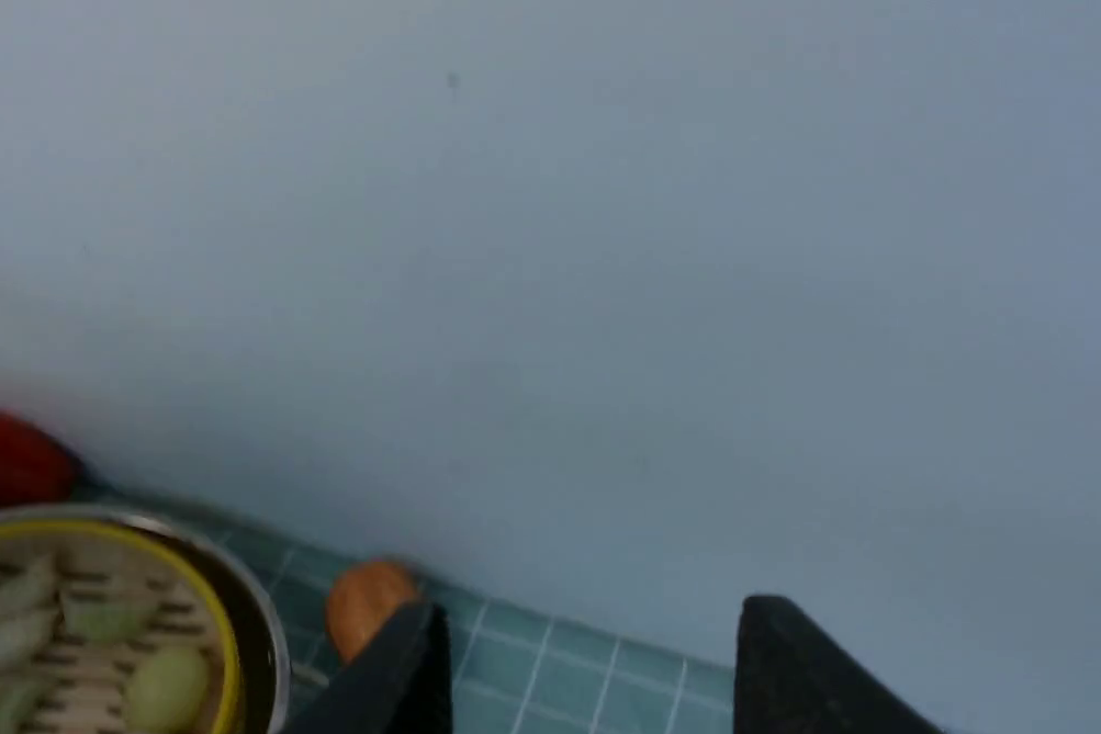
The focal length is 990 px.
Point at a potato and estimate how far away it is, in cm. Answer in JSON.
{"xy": [364, 597], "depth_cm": 63.0}
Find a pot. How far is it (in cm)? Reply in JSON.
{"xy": [265, 642], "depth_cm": 58.3}
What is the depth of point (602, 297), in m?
0.48
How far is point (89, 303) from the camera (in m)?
0.58
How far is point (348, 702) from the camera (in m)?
0.09
